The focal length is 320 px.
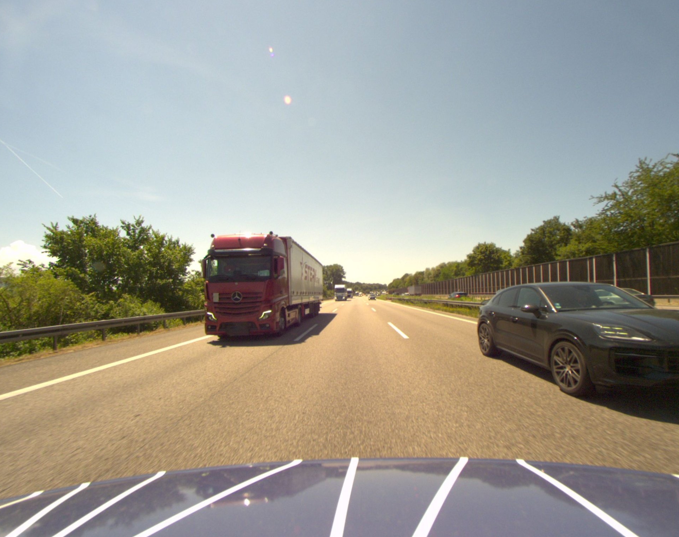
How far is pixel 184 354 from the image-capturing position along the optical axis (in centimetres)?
965

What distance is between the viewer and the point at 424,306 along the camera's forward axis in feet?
107

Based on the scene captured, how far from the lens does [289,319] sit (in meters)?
13.5

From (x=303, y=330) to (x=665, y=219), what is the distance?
35.8 m

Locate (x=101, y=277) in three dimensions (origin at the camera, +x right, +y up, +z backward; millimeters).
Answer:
(-14961, -667, -21192)

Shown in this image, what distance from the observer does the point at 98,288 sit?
67.6 ft

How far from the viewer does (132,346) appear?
11728mm

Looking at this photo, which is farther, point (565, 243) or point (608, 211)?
point (565, 243)

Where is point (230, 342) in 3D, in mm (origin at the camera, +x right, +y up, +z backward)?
(-4019, -2771, -11954)

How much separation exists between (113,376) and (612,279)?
146ft

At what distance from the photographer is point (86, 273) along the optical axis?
22.1m

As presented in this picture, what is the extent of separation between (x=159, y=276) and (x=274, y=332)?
1943 cm

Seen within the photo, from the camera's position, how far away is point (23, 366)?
8878 mm

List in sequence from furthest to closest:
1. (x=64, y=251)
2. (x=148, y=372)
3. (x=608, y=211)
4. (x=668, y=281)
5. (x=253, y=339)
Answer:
1. (x=608, y=211)
2. (x=668, y=281)
3. (x=64, y=251)
4. (x=253, y=339)
5. (x=148, y=372)

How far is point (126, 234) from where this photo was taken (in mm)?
25446

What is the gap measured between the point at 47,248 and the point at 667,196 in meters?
48.2

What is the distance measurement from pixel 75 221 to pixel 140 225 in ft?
14.5

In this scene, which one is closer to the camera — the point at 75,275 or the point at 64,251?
the point at 75,275

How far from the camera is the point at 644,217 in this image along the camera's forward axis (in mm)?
30875

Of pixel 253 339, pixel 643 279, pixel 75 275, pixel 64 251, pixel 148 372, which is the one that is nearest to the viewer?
pixel 148 372

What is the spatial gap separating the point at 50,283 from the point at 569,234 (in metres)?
56.9

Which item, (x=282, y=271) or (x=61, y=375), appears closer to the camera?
(x=61, y=375)

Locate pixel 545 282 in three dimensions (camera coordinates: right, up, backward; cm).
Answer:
(3018, -217, -4569)
